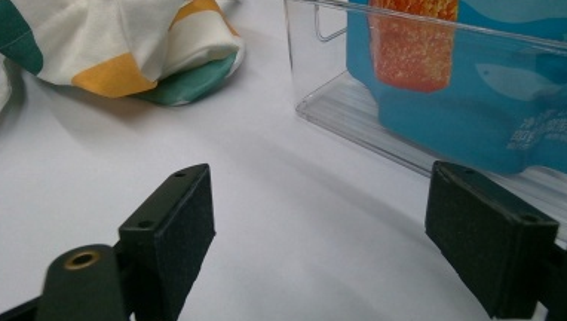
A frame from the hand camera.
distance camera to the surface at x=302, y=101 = 229 millimeters
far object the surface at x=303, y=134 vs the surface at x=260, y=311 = the surface at x=303, y=134
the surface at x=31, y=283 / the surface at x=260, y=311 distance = 107 millimeters
